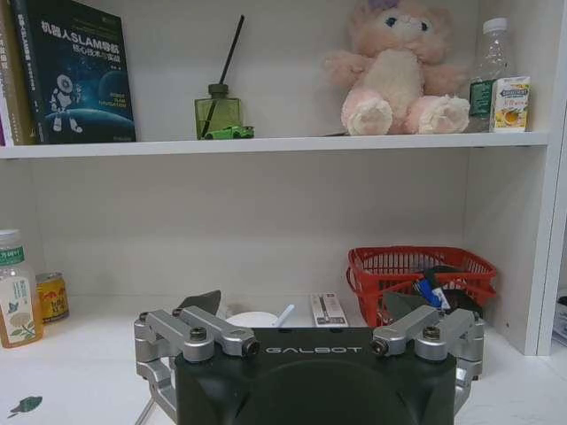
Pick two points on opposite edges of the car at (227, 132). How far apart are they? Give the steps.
Real size ~ 7.4 cm
Opposite edges: (205, 134), (253, 131)
Apparent size = sqrt((253 - 205)**2 + (134 - 131)**2) = 48 px
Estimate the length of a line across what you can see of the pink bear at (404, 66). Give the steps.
Real size ~ 21.6 cm
Opposite edges: (327, 68), (451, 65)
Apparent size = sqrt((451 - 327)**2 + (68 - 65)**2) = 124 px
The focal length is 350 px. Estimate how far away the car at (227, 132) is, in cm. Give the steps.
Distance = focal length * real size / apparent size = 350 * 7.4 / 48 = 54.0 cm
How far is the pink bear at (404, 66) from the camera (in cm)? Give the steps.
Distance = focal length * real size / apparent size = 350 * 21.6 / 124 = 61.0 cm
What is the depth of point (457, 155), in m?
0.725
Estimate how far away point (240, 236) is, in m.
0.781
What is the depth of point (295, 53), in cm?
70.6
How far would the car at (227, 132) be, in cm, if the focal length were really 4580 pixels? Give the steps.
Distance = focal length * real size / apparent size = 4580 * 7.4 / 48 = 706.1 cm
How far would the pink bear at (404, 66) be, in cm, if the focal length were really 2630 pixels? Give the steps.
Distance = focal length * real size / apparent size = 2630 * 21.6 / 124 = 458.1 cm
